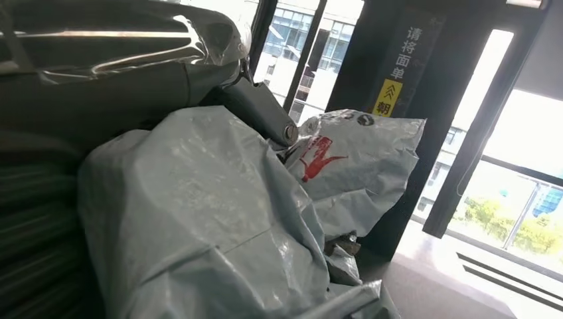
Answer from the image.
depth to point (386, 220): 36 cm
